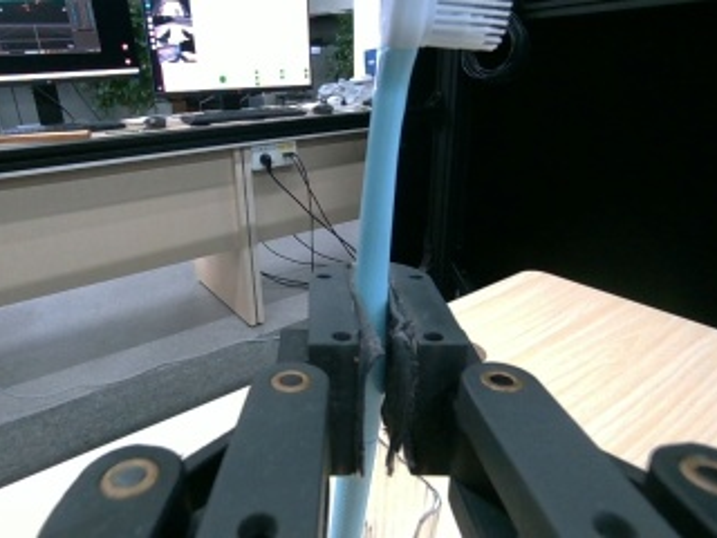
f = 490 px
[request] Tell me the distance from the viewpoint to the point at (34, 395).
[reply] around 1.48 m
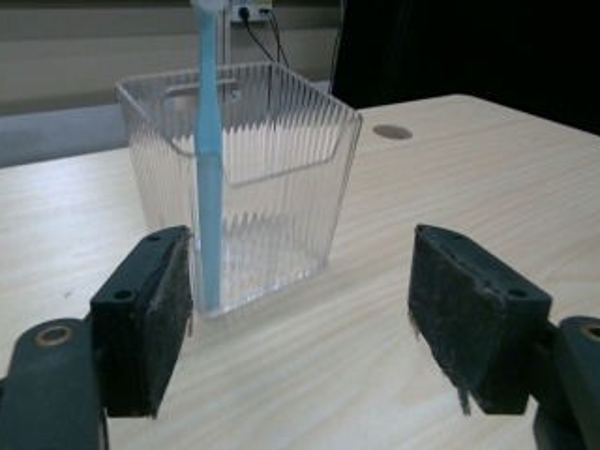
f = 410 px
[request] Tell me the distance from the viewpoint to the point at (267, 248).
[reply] around 0.23 m
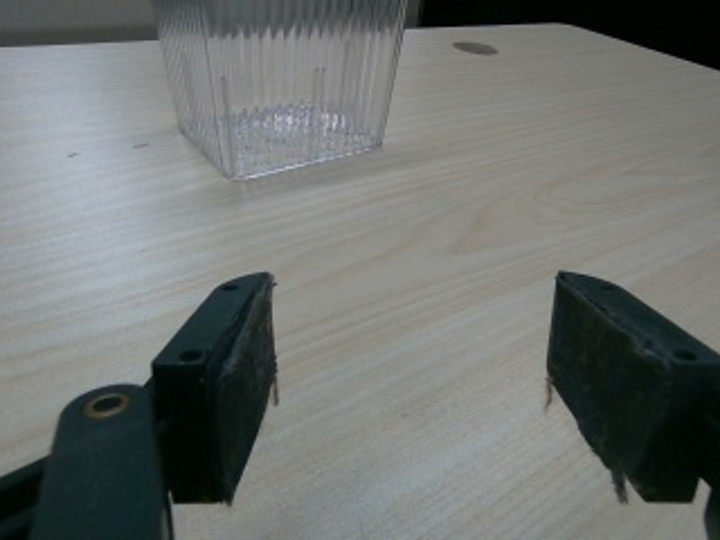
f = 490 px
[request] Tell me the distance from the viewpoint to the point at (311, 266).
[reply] around 0.20 m
